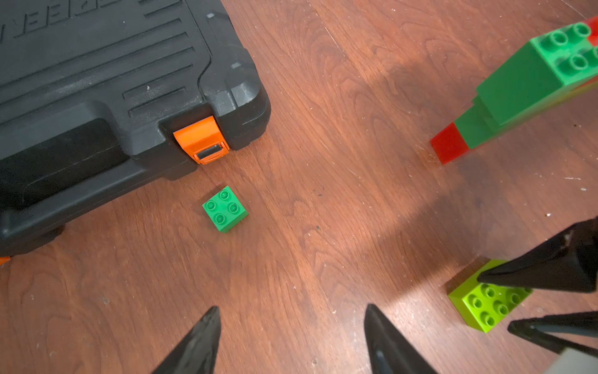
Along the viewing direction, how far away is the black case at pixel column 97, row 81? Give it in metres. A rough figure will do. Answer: About 0.18m
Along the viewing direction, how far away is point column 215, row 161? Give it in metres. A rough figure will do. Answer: About 0.24m
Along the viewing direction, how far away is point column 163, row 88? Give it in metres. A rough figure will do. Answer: About 0.17m
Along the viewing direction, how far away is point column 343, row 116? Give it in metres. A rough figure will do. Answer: About 0.26m
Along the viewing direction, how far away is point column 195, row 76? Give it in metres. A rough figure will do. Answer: About 0.18m
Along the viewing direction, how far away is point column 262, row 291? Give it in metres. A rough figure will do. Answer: About 0.21m
